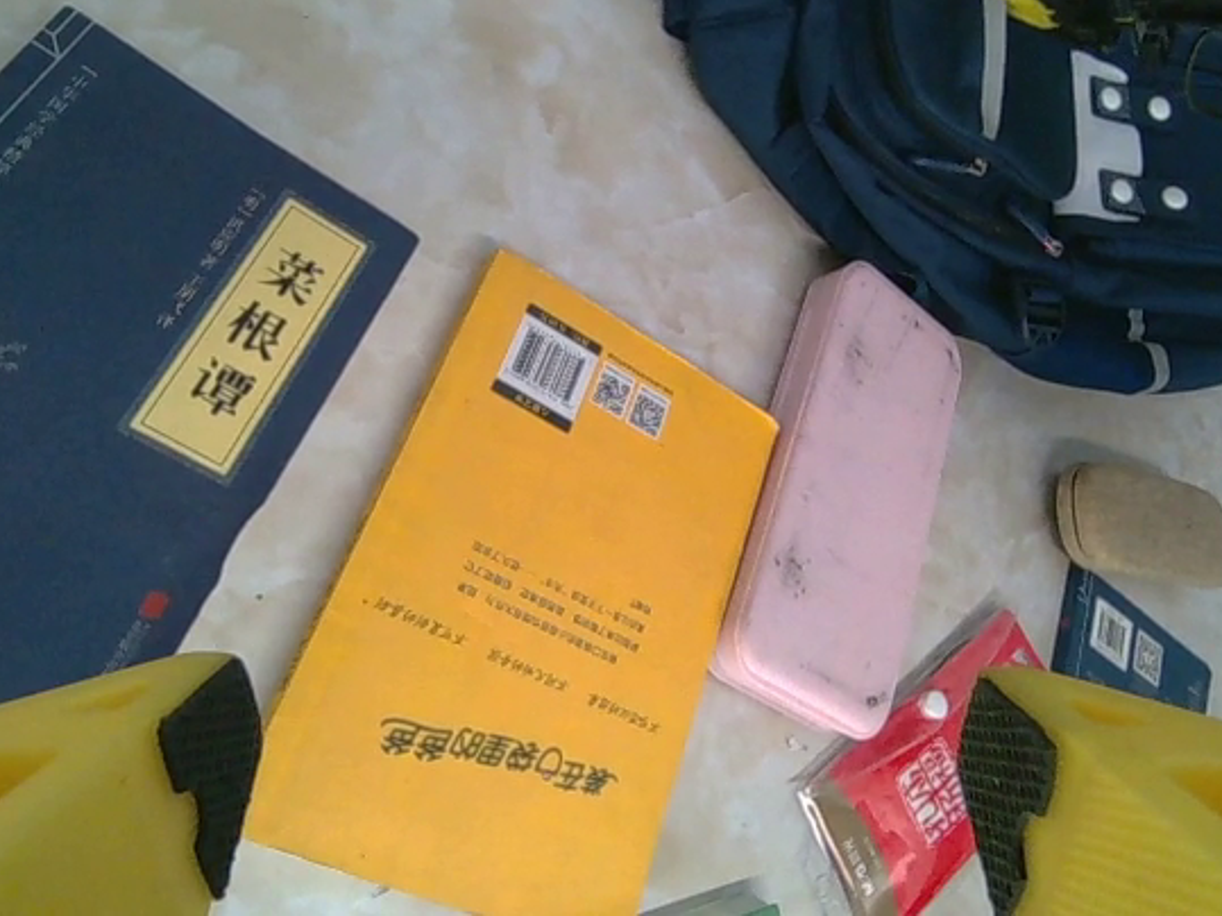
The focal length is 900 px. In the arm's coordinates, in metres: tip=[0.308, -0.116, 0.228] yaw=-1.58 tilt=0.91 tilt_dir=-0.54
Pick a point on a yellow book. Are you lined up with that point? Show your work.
Yellow book: at (527, 577)
Where the gripper would land, going straight down: (224, 666)
Error right in the image ≈ 0.096 m
Error up in the image ≈ 0.030 m
Image right, in the arm's axes = (cos(yaw), sin(yaw)) = (cos(-1.58), sin(-1.58)) = (-0.009, -1.000)
Image up, in the arm's axes = (-sin(yaw), cos(yaw)) = (1.000, -0.009)
Move = error right × image right + error up × image up = 0.096 × (-0.009, -1.000) + 0.030 × (1.000, -0.009) = (0.029, -0.096) m
Goal = tip + move = (0.308, -0.116) + (0.029, -0.096) = (0.337, -0.212) m
Distance to move = √(0.029² + (-0.096)²) = 0.100 m
Lined up (within 0.02 m)? 0.100 ≥ 0.02, so no
